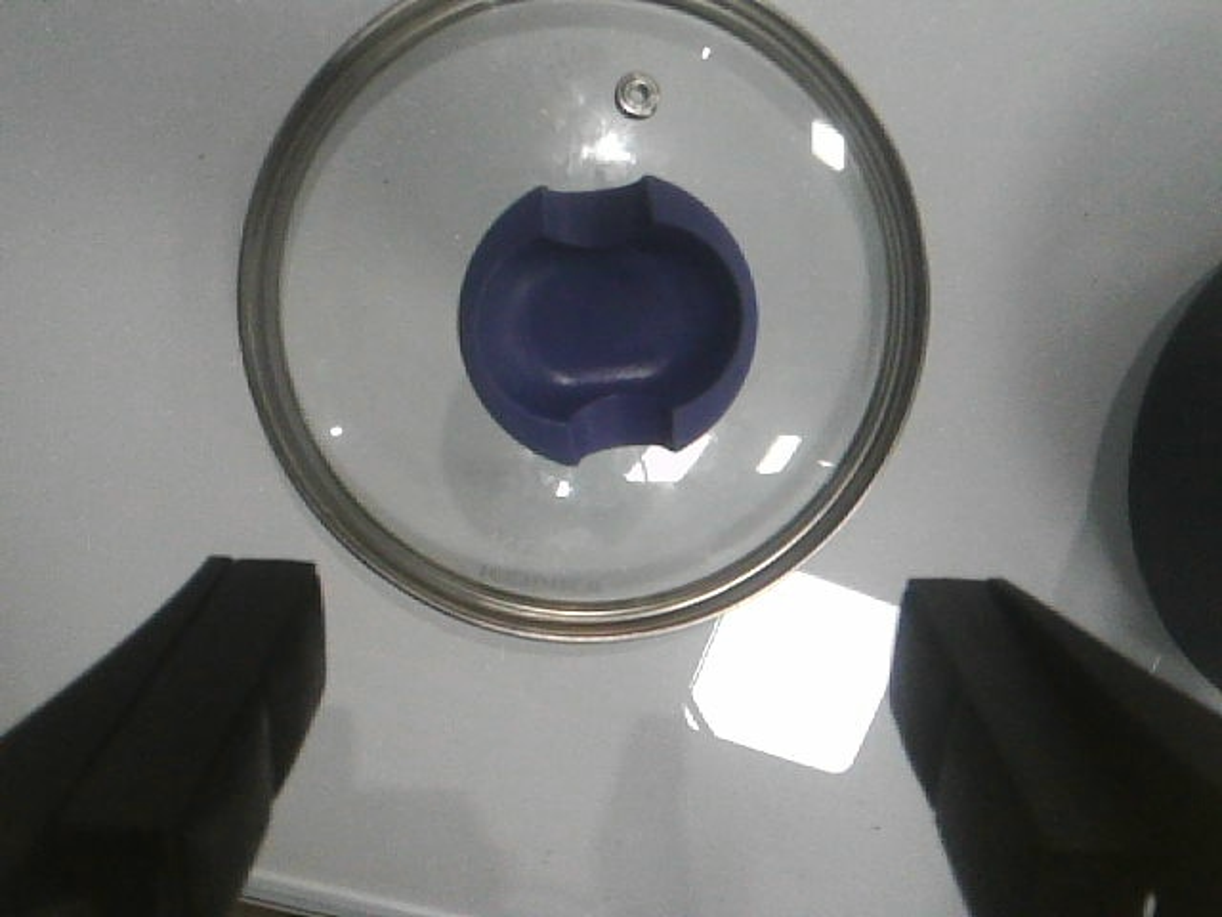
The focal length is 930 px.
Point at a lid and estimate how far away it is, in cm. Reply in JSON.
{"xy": [583, 285], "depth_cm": 19.7}
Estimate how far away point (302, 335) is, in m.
0.241
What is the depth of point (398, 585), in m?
0.243
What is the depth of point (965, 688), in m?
0.088
